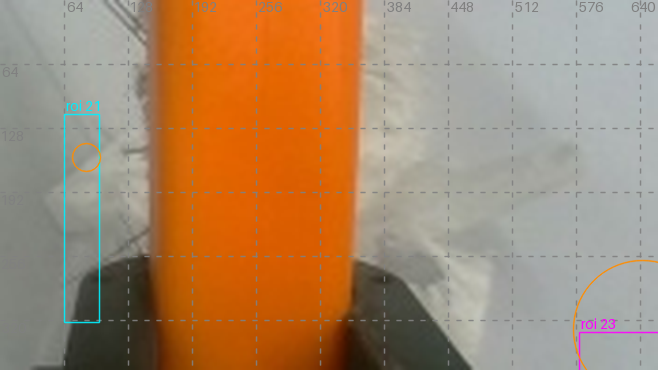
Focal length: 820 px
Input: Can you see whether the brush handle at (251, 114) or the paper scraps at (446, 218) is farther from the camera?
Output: The paper scraps is further away.
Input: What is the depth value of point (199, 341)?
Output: Roughly 8.6 centimetres from the viewpoint.
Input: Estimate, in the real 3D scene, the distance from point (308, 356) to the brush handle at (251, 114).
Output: It comes to 2.7 centimetres.
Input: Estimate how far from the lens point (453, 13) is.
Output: Roughly 28.0 centimetres from the viewpoint.
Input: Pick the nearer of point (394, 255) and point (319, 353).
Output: Point (319, 353).
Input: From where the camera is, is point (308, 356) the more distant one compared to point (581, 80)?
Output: no
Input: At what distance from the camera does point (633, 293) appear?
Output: It's 25.1 centimetres away.
